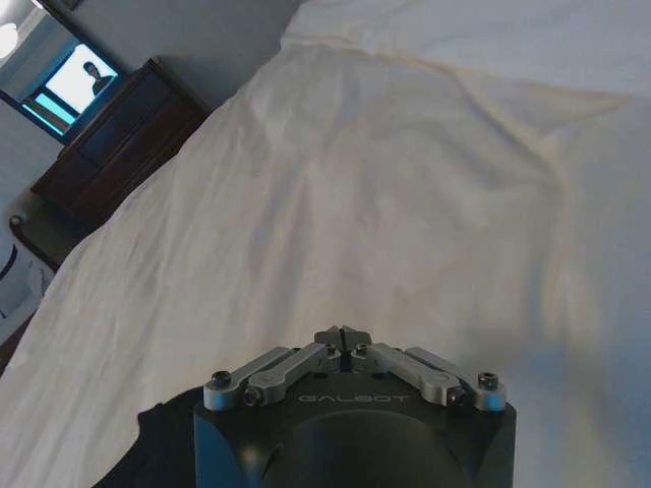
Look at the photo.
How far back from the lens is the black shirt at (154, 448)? About 354 millimetres.
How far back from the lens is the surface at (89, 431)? About 455 millimetres.
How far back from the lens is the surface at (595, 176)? About 235 millimetres.
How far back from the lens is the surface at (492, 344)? About 221 millimetres.
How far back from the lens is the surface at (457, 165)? About 339 millimetres.
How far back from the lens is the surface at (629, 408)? About 165 millimetres.
